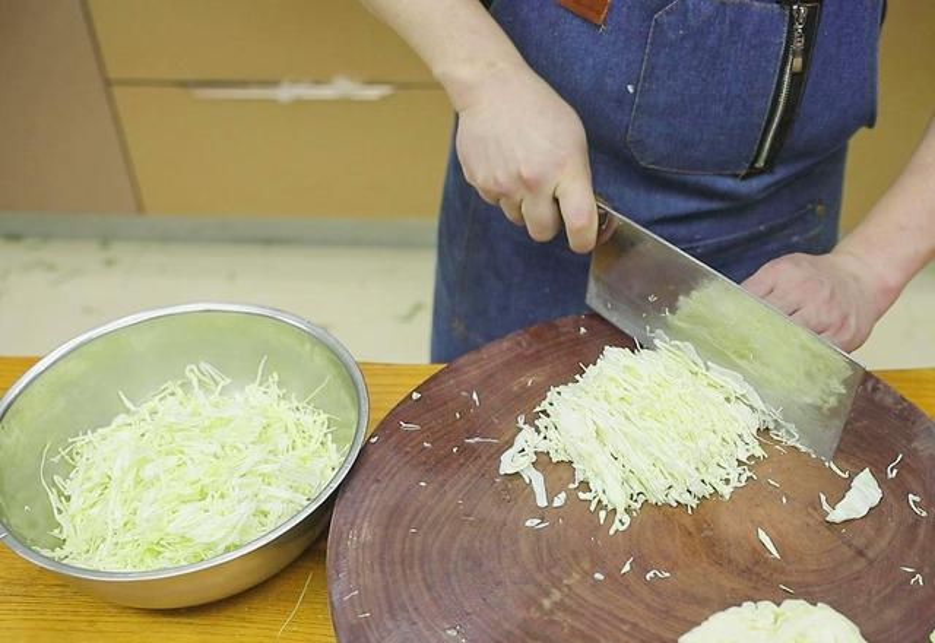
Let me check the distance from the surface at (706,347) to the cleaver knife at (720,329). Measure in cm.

I get 2 cm.

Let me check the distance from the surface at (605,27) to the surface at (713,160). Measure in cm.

I get 13 cm.

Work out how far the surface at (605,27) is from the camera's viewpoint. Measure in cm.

102 cm from the camera.

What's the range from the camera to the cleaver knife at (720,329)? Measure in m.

I'd say 0.97 m.

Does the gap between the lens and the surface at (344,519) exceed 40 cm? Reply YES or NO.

YES

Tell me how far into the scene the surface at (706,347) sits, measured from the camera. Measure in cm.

It's roughly 99 cm from the lens.

